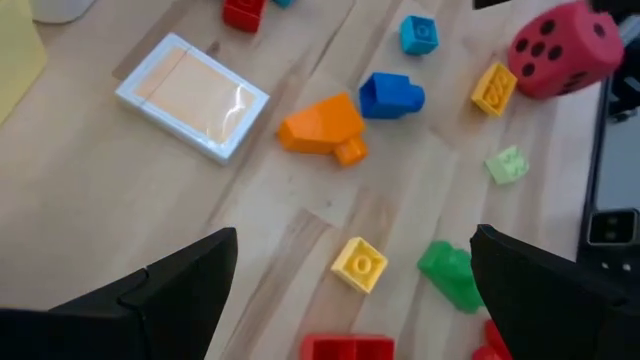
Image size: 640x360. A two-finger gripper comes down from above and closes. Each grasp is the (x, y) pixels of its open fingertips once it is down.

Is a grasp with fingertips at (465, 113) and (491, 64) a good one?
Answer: Yes

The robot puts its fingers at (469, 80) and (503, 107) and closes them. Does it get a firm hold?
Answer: Yes

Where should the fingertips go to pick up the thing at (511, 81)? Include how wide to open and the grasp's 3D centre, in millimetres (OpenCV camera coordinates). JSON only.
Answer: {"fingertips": [[463, 84], [504, 113]], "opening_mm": 62, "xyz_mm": [186, -97, 370]}

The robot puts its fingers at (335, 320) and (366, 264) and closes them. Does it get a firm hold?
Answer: No

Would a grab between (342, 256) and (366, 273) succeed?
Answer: No

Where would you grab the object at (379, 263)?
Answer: [[329, 245], [379, 283]]

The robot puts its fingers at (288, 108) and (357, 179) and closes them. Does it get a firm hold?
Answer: Yes

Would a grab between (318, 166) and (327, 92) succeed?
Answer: Yes

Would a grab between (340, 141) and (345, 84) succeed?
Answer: No

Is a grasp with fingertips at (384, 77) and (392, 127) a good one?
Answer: Yes

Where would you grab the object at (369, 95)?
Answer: [[348, 102], [425, 106]]

